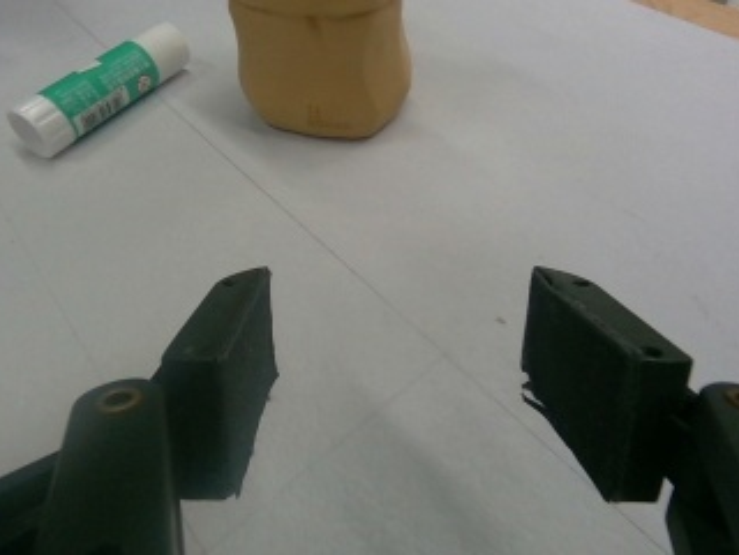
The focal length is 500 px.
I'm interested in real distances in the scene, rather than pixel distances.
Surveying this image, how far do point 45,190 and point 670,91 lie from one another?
31.8 cm

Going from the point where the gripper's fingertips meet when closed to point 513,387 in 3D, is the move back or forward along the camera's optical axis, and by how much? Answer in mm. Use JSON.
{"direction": "forward", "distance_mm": 51}

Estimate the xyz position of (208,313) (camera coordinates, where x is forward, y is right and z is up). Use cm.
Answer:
(8.2, -2.7, -0.6)

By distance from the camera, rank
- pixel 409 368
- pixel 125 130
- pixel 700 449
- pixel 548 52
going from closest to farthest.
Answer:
pixel 700 449 → pixel 409 368 → pixel 125 130 → pixel 548 52

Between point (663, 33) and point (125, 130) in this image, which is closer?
point (125, 130)

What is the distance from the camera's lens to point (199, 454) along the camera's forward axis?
0.071 metres

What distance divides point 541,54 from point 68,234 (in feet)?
0.883

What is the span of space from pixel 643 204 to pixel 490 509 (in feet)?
0.489

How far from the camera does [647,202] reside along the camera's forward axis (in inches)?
8.60

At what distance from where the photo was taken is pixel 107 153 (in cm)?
23.3

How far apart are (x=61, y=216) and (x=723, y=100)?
33.1 cm

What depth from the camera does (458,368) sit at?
167 millimetres

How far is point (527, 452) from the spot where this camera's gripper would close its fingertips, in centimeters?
7.2

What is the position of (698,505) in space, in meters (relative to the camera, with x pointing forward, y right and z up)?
(0.064, 0.042, -0.029)

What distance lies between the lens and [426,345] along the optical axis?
172 millimetres

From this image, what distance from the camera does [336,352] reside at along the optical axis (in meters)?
0.169

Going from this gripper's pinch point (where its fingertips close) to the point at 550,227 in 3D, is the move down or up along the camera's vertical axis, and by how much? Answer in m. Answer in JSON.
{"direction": "up", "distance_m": 0.027}

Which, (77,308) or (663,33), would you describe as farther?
(663,33)

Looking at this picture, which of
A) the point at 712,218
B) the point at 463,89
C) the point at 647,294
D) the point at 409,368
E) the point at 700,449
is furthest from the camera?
the point at 463,89

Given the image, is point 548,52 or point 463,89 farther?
point 548,52

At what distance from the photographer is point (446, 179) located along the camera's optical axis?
0.225m

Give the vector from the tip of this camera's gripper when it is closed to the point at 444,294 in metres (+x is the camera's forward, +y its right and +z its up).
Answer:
(0.073, 0.022, 0.000)

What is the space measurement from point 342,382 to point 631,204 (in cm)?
14.8

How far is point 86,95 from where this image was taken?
0.228 m

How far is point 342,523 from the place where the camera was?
0.137 meters

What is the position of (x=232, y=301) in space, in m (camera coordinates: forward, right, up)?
(0.086, -0.024, -0.004)

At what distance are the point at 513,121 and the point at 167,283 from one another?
0.181 meters
